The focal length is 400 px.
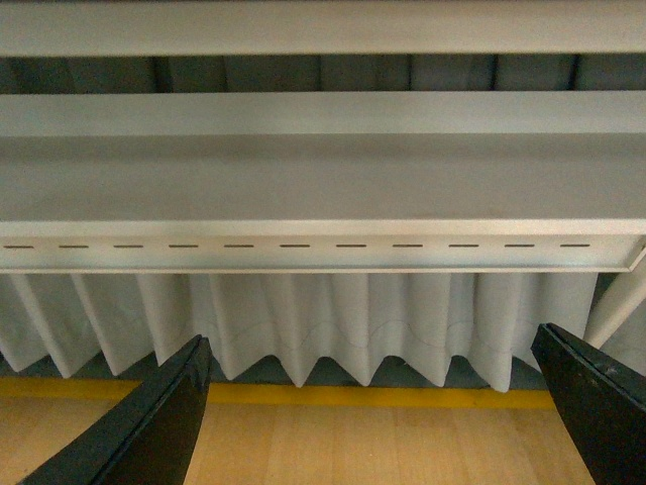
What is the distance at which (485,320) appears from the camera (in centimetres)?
78.9

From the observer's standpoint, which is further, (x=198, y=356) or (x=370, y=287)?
(x=370, y=287)

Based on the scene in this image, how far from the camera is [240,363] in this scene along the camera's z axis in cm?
78.9

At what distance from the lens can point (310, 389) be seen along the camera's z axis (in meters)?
0.81

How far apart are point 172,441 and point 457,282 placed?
0.77m

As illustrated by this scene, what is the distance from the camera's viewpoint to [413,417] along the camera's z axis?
0.78 metres

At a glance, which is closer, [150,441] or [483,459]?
[150,441]

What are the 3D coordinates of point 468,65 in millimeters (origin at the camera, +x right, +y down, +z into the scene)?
(213, -267, 584)

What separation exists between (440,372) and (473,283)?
185 millimetres

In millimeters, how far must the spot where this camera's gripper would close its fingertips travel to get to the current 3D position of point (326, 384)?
749

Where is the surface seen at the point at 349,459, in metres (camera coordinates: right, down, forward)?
(0.049, 0.391, 0.738)

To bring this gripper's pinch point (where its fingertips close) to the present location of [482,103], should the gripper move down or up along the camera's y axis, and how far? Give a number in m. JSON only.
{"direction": "up", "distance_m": 0.232}

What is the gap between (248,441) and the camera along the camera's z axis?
758 mm

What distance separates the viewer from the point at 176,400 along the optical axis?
0.263 feet

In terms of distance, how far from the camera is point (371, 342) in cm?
82.1

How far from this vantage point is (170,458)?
0.258 ft

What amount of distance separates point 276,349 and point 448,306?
353 mm

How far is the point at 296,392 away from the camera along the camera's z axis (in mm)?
803

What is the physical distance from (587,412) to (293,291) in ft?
2.33

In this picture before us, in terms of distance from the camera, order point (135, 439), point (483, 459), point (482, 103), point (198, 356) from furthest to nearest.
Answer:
point (483, 459) → point (482, 103) → point (198, 356) → point (135, 439)

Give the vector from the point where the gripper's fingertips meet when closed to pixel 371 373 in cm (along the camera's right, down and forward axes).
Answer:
(8.6, 22.2, 67.8)

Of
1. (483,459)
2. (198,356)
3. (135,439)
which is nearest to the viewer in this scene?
(135,439)

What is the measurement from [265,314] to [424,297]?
32.6 centimetres

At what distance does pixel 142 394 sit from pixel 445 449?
79.8 cm

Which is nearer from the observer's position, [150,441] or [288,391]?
[150,441]

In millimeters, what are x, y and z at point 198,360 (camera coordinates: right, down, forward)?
(-28, 26, 91)

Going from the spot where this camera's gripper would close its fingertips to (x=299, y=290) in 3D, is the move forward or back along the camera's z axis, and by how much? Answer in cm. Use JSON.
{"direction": "forward", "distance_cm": 69.0}
